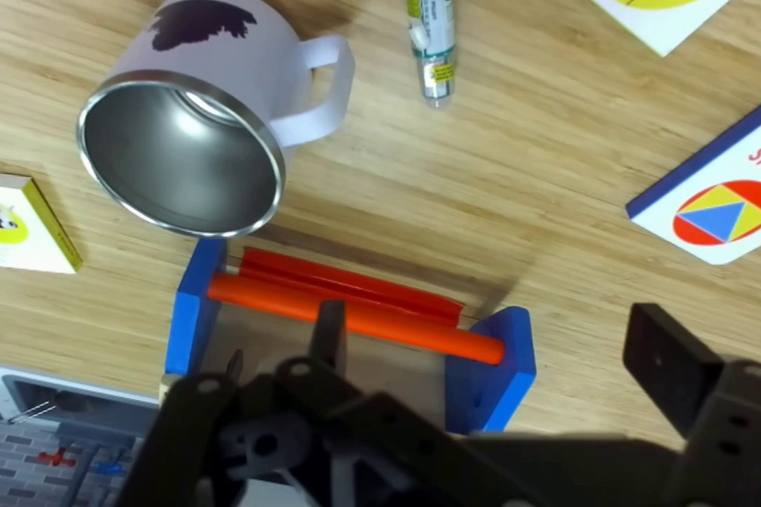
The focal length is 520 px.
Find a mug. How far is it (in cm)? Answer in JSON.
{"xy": [206, 177], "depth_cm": 25.8}
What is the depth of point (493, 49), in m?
0.285
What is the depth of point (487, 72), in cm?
29.7
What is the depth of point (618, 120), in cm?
31.5
